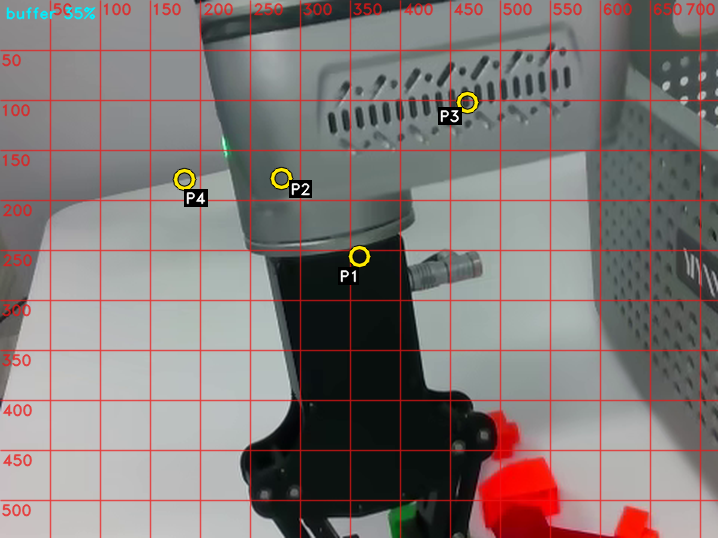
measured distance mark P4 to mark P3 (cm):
56
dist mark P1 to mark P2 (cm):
4
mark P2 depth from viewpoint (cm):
25
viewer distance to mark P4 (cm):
78
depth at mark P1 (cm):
27
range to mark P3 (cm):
25
